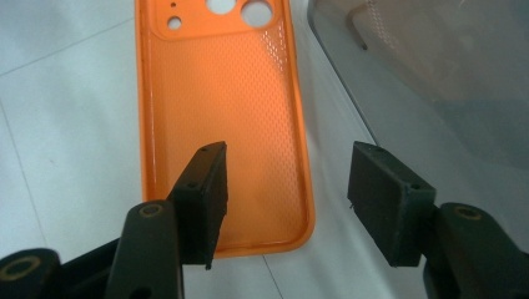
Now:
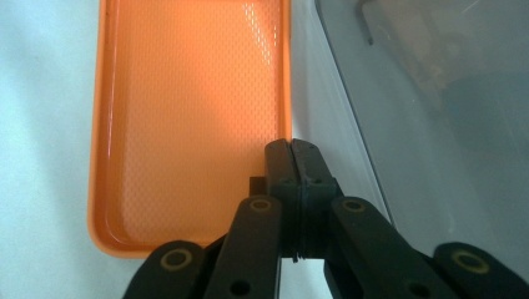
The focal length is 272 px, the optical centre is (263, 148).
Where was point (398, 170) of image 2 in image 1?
[411, 158]
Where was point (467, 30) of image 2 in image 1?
[455, 20]
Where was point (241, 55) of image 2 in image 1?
[249, 77]
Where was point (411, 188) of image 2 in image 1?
[427, 174]
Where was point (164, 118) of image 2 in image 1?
[189, 141]
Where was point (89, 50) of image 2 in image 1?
[121, 93]
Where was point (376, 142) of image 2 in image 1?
[384, 135]
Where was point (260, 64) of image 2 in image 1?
[266, 81]
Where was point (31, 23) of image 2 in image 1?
[76, 79]
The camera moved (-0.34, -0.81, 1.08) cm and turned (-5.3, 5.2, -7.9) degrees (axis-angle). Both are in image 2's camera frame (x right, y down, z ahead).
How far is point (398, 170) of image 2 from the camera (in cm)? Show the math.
Match in image 1: (411, 158)
Lens distortion: small
Without the rotation = (411, 158) rotated by (5.3, -5.2, 7.9) degrees = (379, 151)
Parallax in x = 379 - 398 = -19 px
Pixels from centre = 379 - 263 = 116 px
Depth = (focal length × move right - pixels from centre × move ahead) / parallax = (272 × (-0.34) - 116 × 1.08) / (-19) = (-92.48 - 125.28) / (-19) = -217.76 / (-19) = 11.5 cm
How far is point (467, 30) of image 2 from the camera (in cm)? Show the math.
Match in image 1: (455, 20)
Lens distortion: small
Without the rotation = (455, 20) rotated by (5.3, -5.2, 7.9) degrees = (444, 23)
Parallax in x = 444 - 467 = -23 px
Pixels from centre = 444 - 263 = 181 px
Depth = (focal length × move right - pixels from centre × move ahead) / parallax = (272 × (-0.34) - 181 × 1.08) / (-23) = (-92.48 - 195.48) / (-23) = -287.96 / (-23) = 12.5 cm
